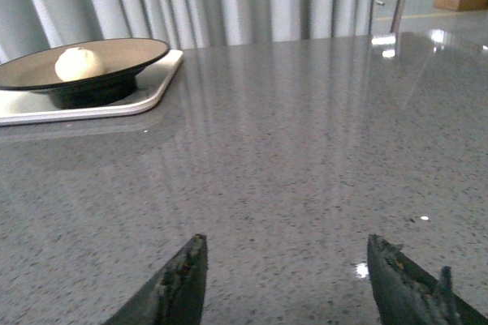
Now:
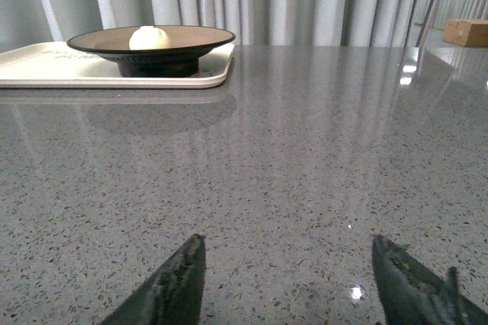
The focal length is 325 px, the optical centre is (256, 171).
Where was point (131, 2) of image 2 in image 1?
[75, 13]
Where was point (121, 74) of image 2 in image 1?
[53, 106]
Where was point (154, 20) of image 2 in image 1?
[102, 29]
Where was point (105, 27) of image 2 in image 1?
[51, 41]
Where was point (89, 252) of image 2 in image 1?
out of view
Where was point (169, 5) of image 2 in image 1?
[113, 12]
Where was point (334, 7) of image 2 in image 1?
out of view
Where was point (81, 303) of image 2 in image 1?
out of view
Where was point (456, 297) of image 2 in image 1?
on the gripper
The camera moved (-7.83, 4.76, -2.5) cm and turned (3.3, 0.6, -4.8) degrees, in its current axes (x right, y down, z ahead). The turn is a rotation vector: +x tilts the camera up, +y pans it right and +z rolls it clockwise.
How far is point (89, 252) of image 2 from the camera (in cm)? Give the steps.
Same point in image 1: out of view, so can't triangulate
Depth: about 16.4 cm
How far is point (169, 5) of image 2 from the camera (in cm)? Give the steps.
Same point in image 1: (113, 12)
Lens distortion: small
Without the rotation = (113, 12) rotated by (-3.3, -0.6, 4.8) degrees = (126, 23)
Shift in x = 126 - 169 = -43 px
Pixels from centre = 126 - 256 = -130 px
Depth = (focal length * move right - pixels from centre * move ahead) / shift = (325 * (-7.83) - (-130) * (-2.5)) / (-43) = (-2544.75 - 325) / (-43) = -2869.75 / (-43) = 66.7 cm
